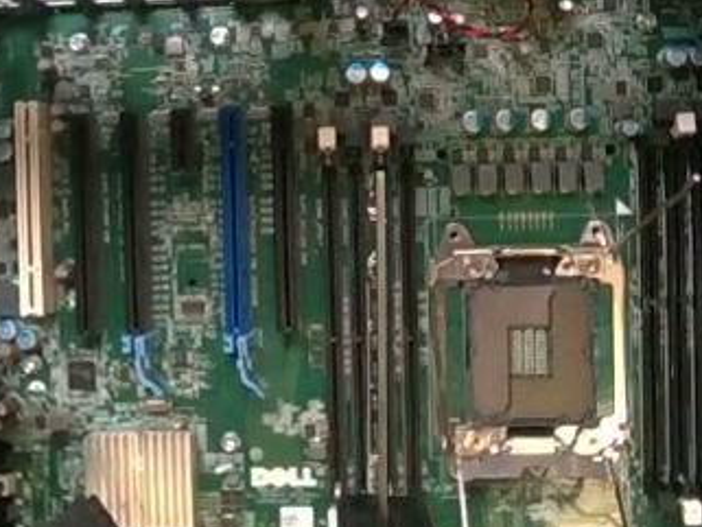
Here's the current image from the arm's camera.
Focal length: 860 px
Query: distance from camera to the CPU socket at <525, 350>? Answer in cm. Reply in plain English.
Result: 35.0 centimeters, roughly.
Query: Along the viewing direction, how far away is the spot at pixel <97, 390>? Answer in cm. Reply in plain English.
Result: The spot at pixel <97, 390> sits about 35.7 centimeters away.
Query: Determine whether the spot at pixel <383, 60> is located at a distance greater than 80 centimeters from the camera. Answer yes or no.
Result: No.
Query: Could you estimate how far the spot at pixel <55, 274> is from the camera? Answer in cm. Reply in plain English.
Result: 34.1 centimeters.
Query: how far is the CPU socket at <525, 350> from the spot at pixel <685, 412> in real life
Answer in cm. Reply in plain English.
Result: Looks like 6.7 centimeters.
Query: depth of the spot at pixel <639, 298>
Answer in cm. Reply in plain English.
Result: About 34.9 centimeters.
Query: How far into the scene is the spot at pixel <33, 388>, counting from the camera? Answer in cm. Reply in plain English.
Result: It's roughly 35.8 centimeters from the lens.
